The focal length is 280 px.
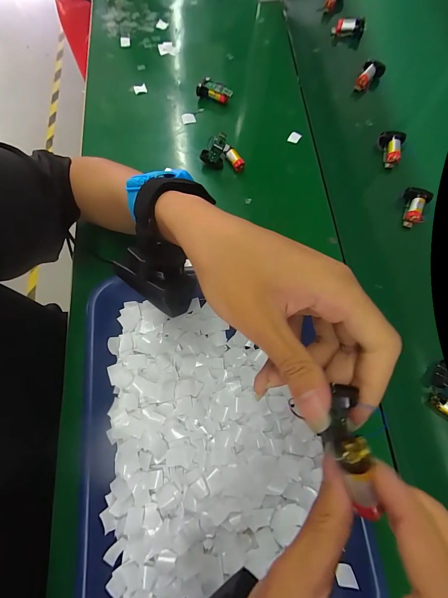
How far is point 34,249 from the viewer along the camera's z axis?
0.878 ft

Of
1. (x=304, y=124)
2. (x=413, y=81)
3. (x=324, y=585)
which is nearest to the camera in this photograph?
(x=324, y=585)

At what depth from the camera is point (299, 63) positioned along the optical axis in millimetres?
495

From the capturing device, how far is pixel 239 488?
0.879 feet

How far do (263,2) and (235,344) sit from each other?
0.63 meters

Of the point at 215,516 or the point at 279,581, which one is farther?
the point at 215,516

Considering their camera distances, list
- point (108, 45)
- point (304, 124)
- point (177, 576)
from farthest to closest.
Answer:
point (108, 45) → point (304, 124) → point (177, 576)

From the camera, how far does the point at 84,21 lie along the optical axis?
1018mm

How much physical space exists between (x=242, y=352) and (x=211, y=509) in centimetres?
14.7

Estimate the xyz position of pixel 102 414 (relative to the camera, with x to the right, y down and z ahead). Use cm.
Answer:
(-12.3, 11.6, 28.7)

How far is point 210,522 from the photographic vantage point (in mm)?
265

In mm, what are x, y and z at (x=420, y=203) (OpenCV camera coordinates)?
(255, -123, 369)

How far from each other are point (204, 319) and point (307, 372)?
0.20 m

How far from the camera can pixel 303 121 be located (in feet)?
1.39

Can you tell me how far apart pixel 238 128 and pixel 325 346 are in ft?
1.34

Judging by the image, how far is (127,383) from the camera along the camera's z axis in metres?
0.30

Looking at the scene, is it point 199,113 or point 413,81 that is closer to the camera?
point 199,113

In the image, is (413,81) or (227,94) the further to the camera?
(413,81)

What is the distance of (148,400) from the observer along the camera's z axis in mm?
294

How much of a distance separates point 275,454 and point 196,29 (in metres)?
0.67

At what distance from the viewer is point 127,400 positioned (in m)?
0.29

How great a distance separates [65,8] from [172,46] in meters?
0.91

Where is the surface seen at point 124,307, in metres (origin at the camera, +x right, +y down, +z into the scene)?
(-0.116, 0.009, 0.331)
